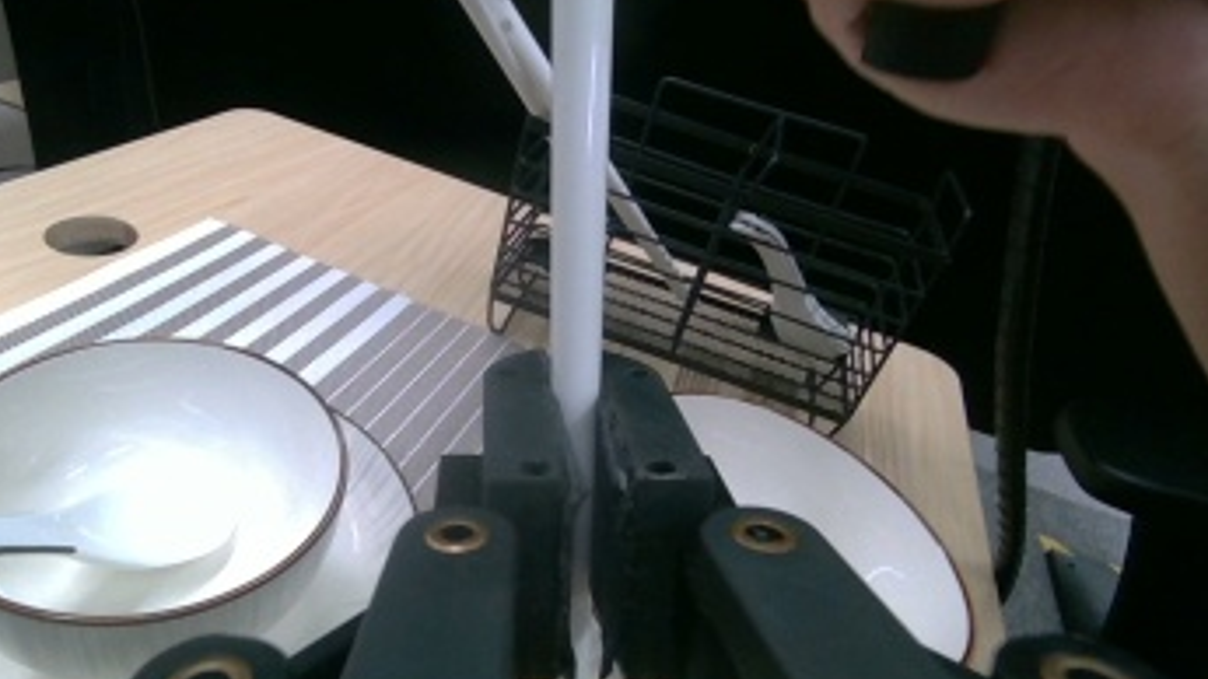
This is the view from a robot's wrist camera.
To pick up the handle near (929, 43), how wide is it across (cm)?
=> roughly 1.4 cm
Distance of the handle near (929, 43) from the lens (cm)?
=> roughly 15.7 cm
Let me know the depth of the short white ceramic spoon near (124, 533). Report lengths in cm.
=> roughly 23.6 cm
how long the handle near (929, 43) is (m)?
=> roughly 0.025 m
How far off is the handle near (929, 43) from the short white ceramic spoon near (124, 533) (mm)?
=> roughly 251 mm
